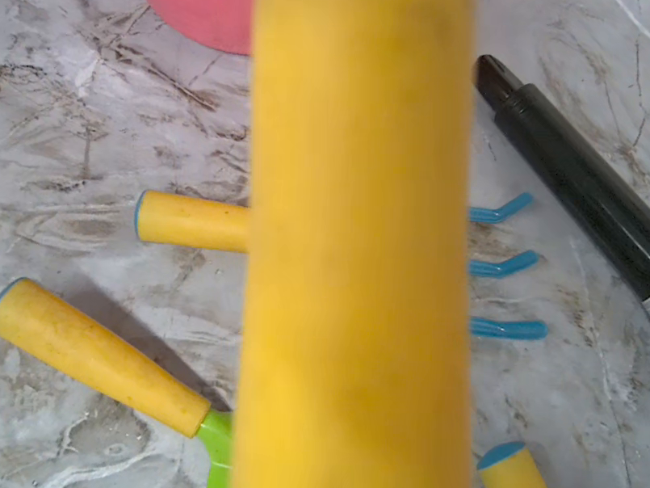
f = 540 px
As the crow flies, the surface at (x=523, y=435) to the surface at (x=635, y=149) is 19.6 cm.
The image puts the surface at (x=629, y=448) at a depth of 27.3 cm.
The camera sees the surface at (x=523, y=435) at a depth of 27.2 cm.
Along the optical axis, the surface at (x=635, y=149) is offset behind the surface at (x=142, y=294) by 6.2 cm.
